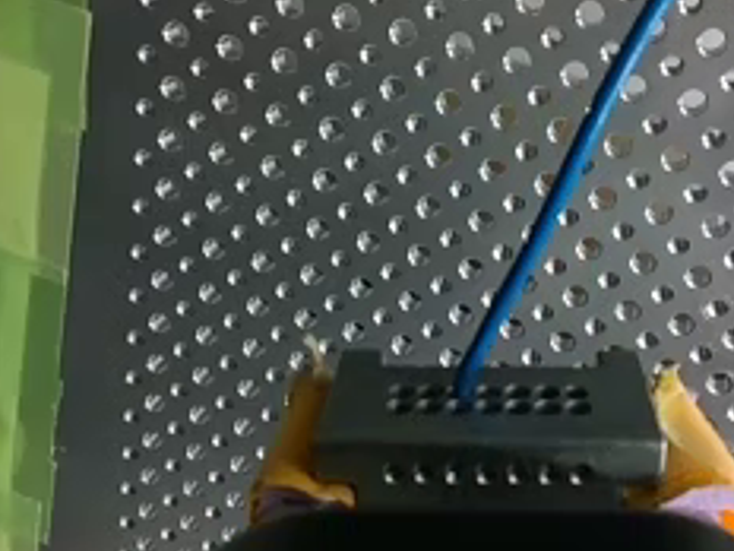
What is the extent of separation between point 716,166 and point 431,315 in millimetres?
120

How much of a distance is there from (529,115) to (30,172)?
0.648 ft

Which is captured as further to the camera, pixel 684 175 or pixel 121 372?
pixel 121 372

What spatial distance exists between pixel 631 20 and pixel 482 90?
5.5 cm

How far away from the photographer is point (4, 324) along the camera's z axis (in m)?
0.426

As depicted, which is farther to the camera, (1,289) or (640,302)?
(1,289)

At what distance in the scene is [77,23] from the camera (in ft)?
1.168

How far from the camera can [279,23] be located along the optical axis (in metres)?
0.334

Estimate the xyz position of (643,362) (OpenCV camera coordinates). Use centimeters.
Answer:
(10.4, 3.3, 35.0)

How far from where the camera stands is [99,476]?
1.473 feet

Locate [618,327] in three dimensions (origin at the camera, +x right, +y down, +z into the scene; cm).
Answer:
(9.3, 1.9, 34.6)

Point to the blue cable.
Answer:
(593, 131)

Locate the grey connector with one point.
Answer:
(488, 419)

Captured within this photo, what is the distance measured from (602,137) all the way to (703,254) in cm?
5.6

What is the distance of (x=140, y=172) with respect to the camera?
0.375 m

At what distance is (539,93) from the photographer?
0.322m

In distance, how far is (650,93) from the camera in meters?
0.307

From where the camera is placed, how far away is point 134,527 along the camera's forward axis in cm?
45.7

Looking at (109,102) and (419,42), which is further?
(109,102)
